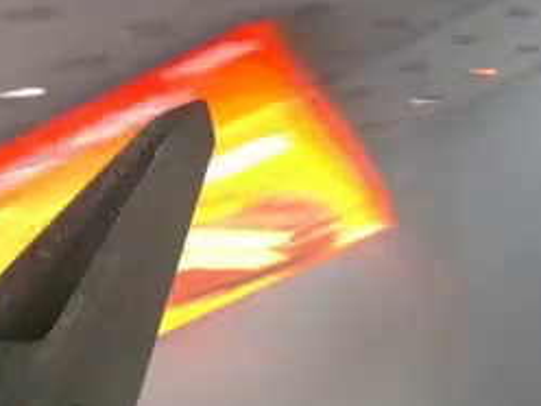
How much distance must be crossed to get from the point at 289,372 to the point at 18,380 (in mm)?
225

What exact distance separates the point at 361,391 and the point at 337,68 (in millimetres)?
127

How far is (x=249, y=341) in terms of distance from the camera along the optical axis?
31.2 centimetres

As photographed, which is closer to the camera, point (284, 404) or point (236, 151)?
point (236, 151)

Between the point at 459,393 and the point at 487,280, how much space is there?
0.046 metres

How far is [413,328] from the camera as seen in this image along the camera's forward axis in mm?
284

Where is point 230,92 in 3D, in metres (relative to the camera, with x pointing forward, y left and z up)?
(0.238, 0.012, 0.036)

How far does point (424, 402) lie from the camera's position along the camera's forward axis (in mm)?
270

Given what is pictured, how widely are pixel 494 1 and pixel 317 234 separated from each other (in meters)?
0.118

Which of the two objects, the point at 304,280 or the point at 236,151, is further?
the point at 304,280

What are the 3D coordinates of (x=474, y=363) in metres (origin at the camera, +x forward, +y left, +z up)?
(0.268, -0.078, -0.062)

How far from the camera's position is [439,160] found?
31.1 centimetres

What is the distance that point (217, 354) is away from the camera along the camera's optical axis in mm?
316

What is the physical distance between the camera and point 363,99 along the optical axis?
0.300 m

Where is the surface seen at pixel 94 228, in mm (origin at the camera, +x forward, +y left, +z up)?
(100, 22, -3)

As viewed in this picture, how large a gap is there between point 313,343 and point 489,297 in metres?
0.075

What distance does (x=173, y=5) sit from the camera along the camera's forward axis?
0.245m

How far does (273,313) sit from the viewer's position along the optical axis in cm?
31.3

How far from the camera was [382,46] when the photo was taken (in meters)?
0.278

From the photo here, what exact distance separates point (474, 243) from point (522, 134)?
5.5 cm
